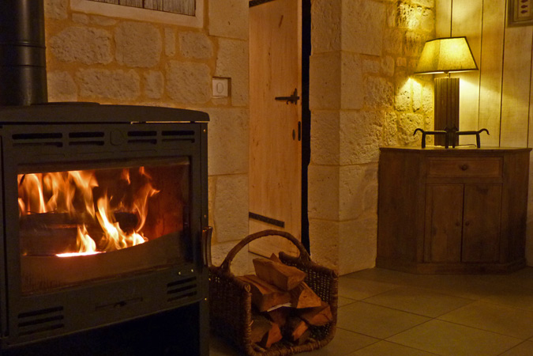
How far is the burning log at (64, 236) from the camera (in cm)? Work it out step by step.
Opposite edges: (19, 232), (136, 227)
True size: about 34.7 cm
Size in the image = sqrt((136 - 19)^2 + (232 - 227)^2) = 117 px
Focal length: about 600 px
Distance = focal length * true size / size in the image = 600 * 34.7 / 117 = 177.9 cm
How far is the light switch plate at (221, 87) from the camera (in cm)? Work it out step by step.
Opposite edges: (221, 77), (221, 97)
True size: about 10.0 cm
Size in the image = 97 - 77 = 20 px
Distance = focal length * true size / size in the image = 600 * 10.0 / 20 = 300.0 cm
